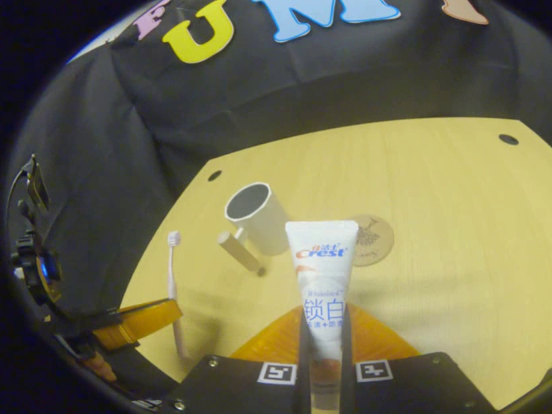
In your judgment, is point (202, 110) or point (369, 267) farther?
point (202, 110)

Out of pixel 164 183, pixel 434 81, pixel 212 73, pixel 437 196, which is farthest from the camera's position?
pixel 164 183

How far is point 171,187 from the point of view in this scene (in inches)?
41.18

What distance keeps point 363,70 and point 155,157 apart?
990 mm

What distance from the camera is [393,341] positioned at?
0.074 m

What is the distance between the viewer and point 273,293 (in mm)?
298

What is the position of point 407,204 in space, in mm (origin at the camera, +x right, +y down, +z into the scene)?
(213, -8, 304)

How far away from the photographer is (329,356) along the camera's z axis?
10.4 cm

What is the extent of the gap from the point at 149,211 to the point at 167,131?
443 mm

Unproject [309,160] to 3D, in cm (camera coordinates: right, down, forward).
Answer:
(8.2, -13.8, 54.1)

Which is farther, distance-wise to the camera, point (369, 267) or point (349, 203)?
point (349, 203)

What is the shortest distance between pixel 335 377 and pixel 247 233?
235 millimetres

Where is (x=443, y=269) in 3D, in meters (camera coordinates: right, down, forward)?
(0.207, 0.090, 0.199)

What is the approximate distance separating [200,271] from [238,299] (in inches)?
5.11

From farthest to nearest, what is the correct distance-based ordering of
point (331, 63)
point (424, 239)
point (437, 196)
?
point (331, 63), point (437, 196), point (424, 239)

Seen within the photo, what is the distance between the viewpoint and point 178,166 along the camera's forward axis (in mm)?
1035

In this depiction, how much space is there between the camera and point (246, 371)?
6.1 cm

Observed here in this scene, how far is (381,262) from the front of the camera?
255 millimetres

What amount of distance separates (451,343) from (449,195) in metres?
0.266

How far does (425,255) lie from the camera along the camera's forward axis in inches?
8.92

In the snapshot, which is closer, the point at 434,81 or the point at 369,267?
the point at 369,267

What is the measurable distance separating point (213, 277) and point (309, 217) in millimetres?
222

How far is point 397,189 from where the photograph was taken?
338mm
